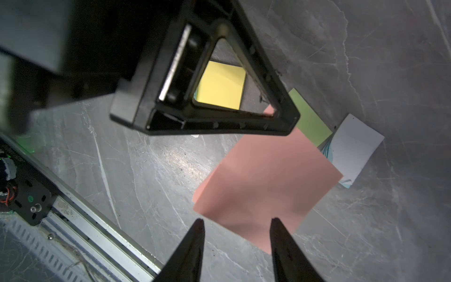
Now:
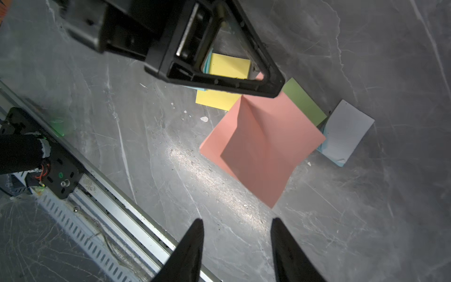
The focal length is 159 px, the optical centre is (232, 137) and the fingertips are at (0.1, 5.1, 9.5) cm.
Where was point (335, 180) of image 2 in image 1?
[340, 201]
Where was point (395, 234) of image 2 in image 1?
[403, 257]
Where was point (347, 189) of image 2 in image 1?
[352, 212]
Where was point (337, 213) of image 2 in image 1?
[342, 237]
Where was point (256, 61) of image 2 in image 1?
[265, 93]
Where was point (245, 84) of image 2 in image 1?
[252, 123]
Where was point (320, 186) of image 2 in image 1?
[324, 208]
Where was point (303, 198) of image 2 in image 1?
[306, 222]
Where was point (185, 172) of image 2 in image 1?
[174, 194]
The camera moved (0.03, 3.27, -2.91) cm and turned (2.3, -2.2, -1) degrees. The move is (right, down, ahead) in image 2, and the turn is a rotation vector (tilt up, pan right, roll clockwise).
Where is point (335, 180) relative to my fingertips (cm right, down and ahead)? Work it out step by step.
Match in image 1: (340, 201)
Lens distortion: small
Without the rotation = (340, 201) rotated by (-2.3, 2.2, 1) degrees = (350, 212)
Disparity in y = 212 - 180 = 32 px
Pixels from centre = 212 - 137 = 75 px
Depth = (focal length * move down - pixels from centre * move ahead) / disparity = (159 * 3.27 - 75 * (-2.91)) / 32 = (519.93 - (-218.25)) / 32 = 738.18 / 32 = 23.1 cm
Right of the camera: about 14.9 cm
Down from the camera: about 5.9 cm
Offset = (right, down, depth) - fingertips = (14.9, 5.9, 23.1) - (0.1, 5.1, 9.5) = (14.8, 0.8, 13.6) cm
If I closed now, would that point be between the fingertips? no
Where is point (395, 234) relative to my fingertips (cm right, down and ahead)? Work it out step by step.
Match in image 1: (403, 257)
Lens distortion: small
Without the rotation = (403, 257) rotated by (-2.3, 2.2, 1) degrees = (421, 276)
Disparity in y = 276 - 234 = 42 px
Pixels from centre = 276 - 137 = 139 px
Depth = (focal length * move down - pixels from centre * move ahead) / disparity = (159 * 3.27 - 139 * (-2.91)) / 42 = (519.93 - (-404.49)) / 42 = 924.42 / 42 = 22.0 cm
Right of the camera: about 22.7 cm
Down from the camera: about 12.7 cm
Offset = (right, down, depth) - fingertips = (22.7, 12.7, 22.0) - (0.1, 5.1, 9.5) = (22.6, 7.6, 12.5) cm
If I closed now, would that point be between the fingertips? no
